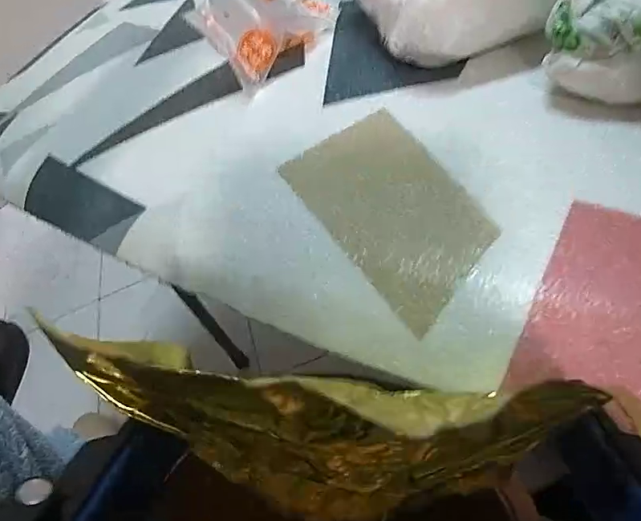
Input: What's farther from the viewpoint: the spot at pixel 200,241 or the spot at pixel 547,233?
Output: the spot at pixel 200,241
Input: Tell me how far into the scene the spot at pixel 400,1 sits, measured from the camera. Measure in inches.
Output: approx. 7.1 inches
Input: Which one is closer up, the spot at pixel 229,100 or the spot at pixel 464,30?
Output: the spot at pixel 464,30
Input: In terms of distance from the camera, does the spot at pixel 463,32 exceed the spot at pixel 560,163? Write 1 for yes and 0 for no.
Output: 1
